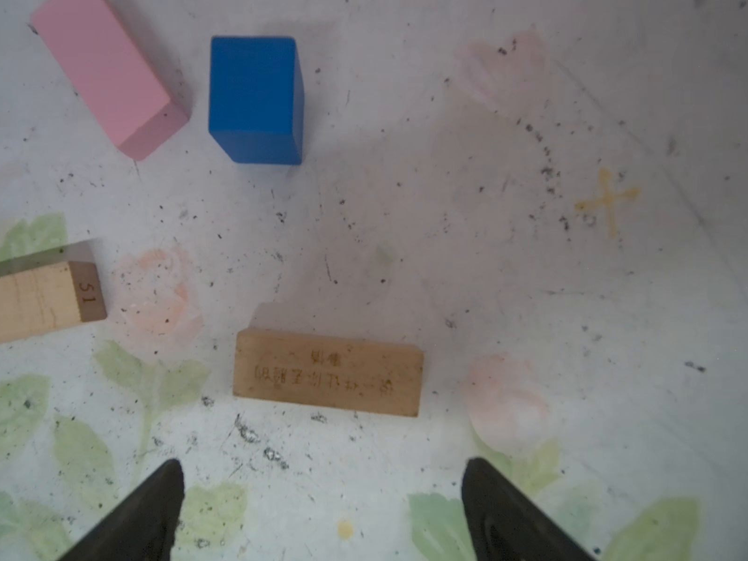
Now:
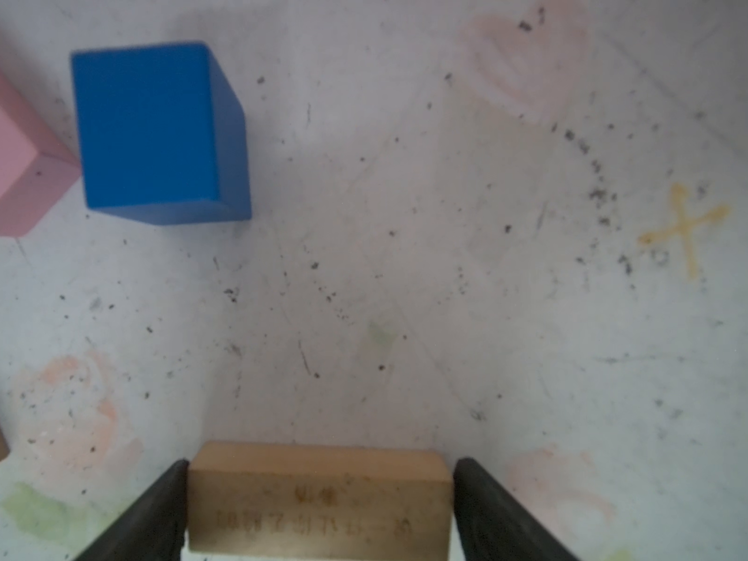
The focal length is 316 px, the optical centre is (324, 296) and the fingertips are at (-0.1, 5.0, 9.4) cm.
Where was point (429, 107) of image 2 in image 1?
[432, 100]
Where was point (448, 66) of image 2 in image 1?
[447, 73]
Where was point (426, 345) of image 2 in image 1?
[416, 267]
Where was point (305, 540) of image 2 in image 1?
[316, 391]
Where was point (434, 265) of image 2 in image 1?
[427, 210]
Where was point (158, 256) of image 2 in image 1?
[232, 184]
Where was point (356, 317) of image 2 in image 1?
[368, 241]
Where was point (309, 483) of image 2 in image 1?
[322, 349]
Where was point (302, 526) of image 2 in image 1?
[314, 380]
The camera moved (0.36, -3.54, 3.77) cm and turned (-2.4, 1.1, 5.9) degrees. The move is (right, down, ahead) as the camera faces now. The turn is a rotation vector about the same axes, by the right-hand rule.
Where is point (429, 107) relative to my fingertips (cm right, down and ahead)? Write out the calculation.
Same point in image 1: (432, 100)
Lens distortion: small, but non-square pixels can throw off triangulation
Estimated depth ≈ 9.2 cm
Right of the camera ≈ 3.1 cm
Down from the camera ≈ -5.2 cm
Offset = (right, down, depth) − fingertips = (3.1, -5.2, 9.2) − (-0.1, 5.0, 9.4) = (3.2, -10.2, -0.2) cm
Between the fingers? no
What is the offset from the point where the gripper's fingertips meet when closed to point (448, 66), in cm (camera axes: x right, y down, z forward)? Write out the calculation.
Same point in image 1: (447, 73)
Lens distortion: small
With the camera's turn undone = (447, 73) rotated by (2.4, -1.1, -5.9) degrees = (419, 43)
Parallax in x = 419 − 448 = -29 px
Pixels from centre = 419 − 324 = 95 px
Depth = (focal length × move right − pixels from centre × move ahead) ÷ parallax = (316 × 0.36 − 95 × 3.77) ÷ (-29) = (113.76 − 358.15) ÷ (-29) = -244.39 ÷ (-29) = 8.4 cm
Right of the camera ≈ 3.3 cm
Down from the camera ≈ -5.8 cm
Offset = (right, down, depth) − fingertips = (3.3, -5.8, 8.4) − (-0.1, 5.0, 9.4) = (3.4, -10.8, -1.0) cm
Between the fingers? no
